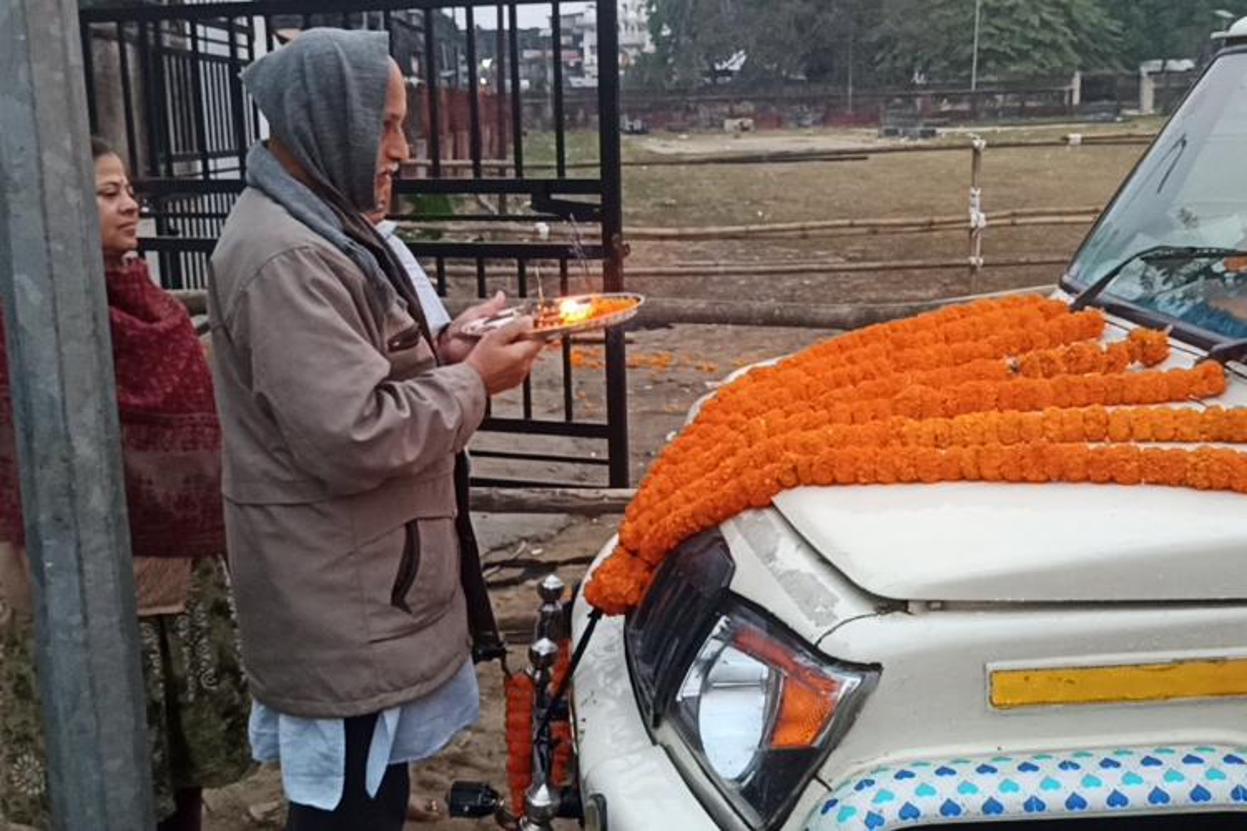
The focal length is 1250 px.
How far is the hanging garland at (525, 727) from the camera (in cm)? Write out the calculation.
Edge pixels: (567, 639), (516, 815)
Physical size ≈ 34.4 cm
Size in the image = √((567 − 516)² + (815 − 639)²) = 183 px
Distance from the camera = focal length × physical size ÷ size in the image = 1250 × 34.4 ÷ 183 = 235.0 cm
